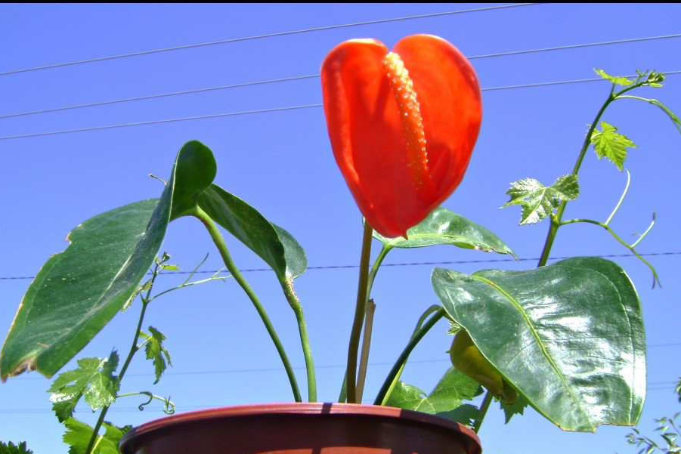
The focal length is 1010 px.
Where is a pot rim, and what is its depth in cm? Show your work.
Position in the image: (301, 409)
Edges: (122, 440), (472, 430)
Apparent span = √((472 - 122)² + (440 - 430)²) = 350 px
Physical span ≈ 16.8 cm
Depth = focal length × physical span / apparent span = 1010 × 16.8 / 350 = 48.5 cm
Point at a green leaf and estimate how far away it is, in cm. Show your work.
Position in the image: (84, 285)
Edges: (4, 380), (172, 177)
Apparent span = √((172 - 4)² + (380 - 177)²) = 264 px
Physical span ≈ 12.1 cm
Depth = focal length × physical span / apparent span = 1010 × 12.1 / 264 = 46.3 cm
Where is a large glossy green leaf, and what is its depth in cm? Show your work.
Position in the image: (558, 336)
Edges: (437, 268), (645, 389)
Apparent span = √((645 - 437)² + (389 - 268)²) = 241 px
Physical span ≈ 11.2 cm
Depth = focal length × physical span / apparent span = 1010 × 11.2 / 241 = 46.9 cm
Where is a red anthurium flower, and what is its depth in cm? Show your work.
Position in the image: (400, 125)
Edges: (399, 41), (403, 235)
Apparent span = √((403 - 399)² + (235 - 41)²) = 194 px
Physical span ≈ 9.4 cm
Depth = focal length × physical span / apparent span = 1010 × 9.4 / 194 = 48.9 cm
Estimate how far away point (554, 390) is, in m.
0.440
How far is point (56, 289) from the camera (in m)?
0.472
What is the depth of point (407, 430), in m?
0.489
